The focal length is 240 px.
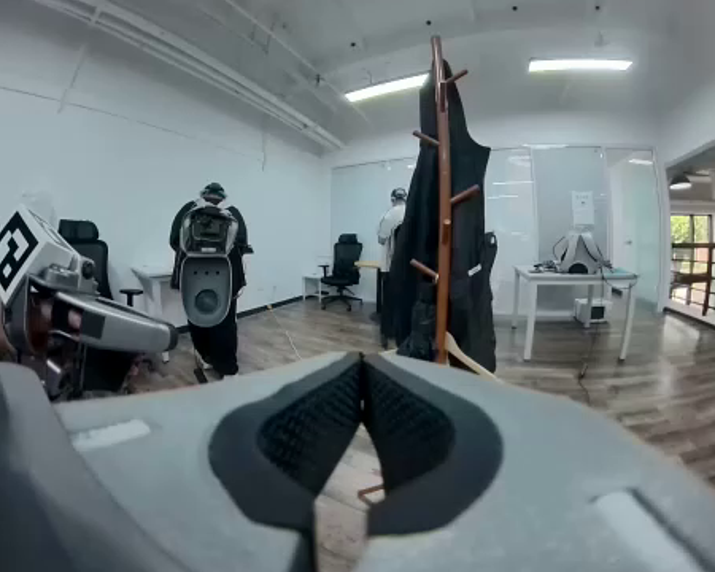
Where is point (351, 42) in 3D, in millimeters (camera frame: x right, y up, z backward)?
(-79, 3365, -2297)

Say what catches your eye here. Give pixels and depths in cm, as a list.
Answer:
- stand [444, 208]: 64.3 cm
- coat [464, 240]: 64.7 cm
- standing person [212, 278]: 155.3 cm

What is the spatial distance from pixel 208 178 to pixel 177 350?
197.3 centimetres

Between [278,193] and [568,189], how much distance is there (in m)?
4.341

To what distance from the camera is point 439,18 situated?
179.0 cm

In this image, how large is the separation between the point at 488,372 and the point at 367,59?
12.829ft

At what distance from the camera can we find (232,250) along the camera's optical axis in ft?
5.396

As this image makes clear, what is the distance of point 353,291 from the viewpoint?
13.318 ft

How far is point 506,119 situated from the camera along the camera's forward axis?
2.718m

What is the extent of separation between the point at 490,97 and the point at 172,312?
204.39 inches

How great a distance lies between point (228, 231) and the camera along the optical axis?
1.602 meters

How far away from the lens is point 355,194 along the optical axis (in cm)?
402.2

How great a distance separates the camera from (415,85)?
2237 millimetres

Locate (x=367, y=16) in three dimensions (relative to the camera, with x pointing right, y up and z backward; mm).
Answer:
(138, 3360, -1875)

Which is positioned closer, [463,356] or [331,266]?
[463,356]

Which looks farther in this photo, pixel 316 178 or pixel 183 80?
pixel 316 178

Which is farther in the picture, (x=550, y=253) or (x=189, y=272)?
(x=550, y=253)

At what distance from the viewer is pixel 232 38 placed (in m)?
1.744
